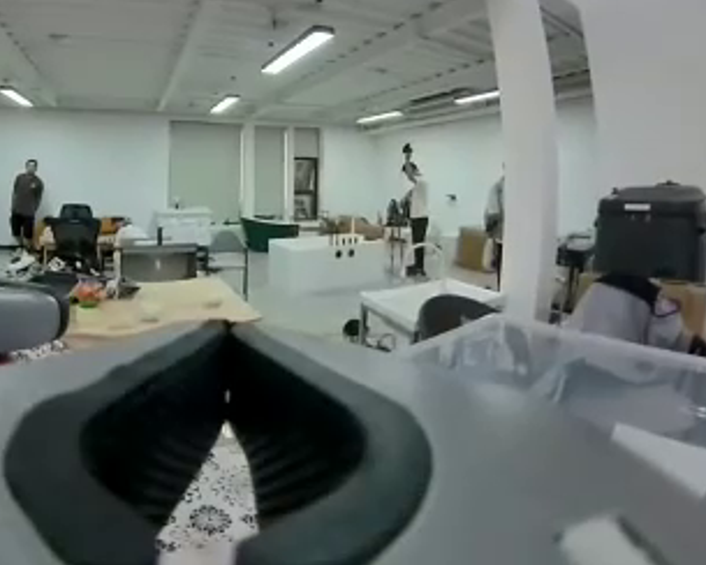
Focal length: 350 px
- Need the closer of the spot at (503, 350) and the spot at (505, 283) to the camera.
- The spot at (503, 350).
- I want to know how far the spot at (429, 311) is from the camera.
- 1.4 m.
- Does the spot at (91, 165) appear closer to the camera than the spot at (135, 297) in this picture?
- No.
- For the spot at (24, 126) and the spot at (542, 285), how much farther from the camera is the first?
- 1.1 m.
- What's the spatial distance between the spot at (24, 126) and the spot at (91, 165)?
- 1.2 m.
